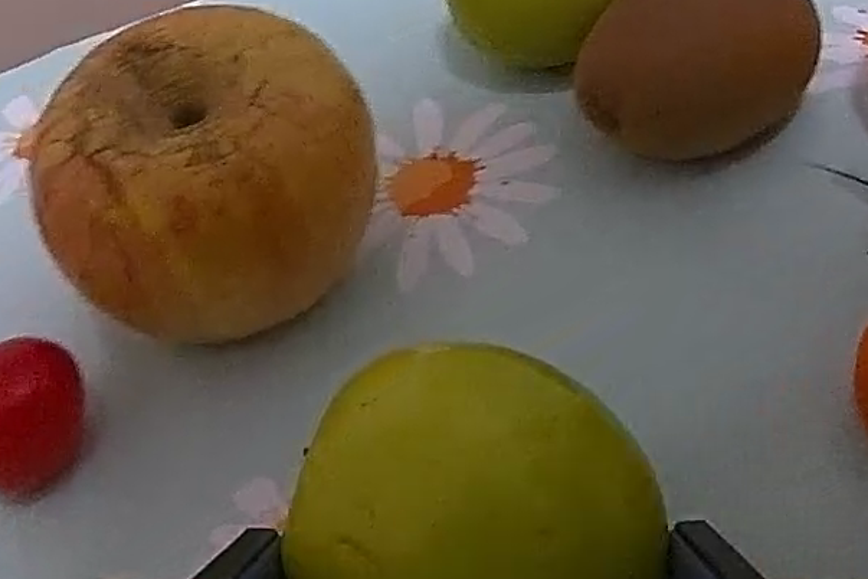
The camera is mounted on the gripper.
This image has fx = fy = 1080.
deeper object, the green apple near 475,522 vs the small red tomato near 12,418 ... the small red tomato
gripper opening for the brownish apple near 203,159 ... 71 millimetres
